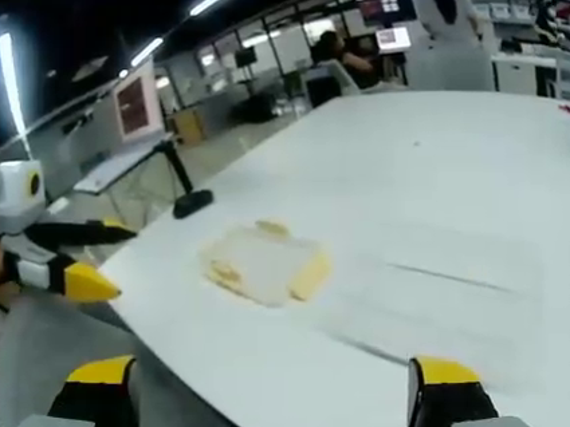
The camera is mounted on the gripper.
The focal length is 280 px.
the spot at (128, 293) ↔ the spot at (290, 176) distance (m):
0.393
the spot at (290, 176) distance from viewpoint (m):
0.598
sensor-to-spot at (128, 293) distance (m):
0.404
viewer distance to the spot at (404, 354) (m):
0.210
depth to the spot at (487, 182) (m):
0.372
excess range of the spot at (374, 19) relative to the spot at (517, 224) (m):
2.318
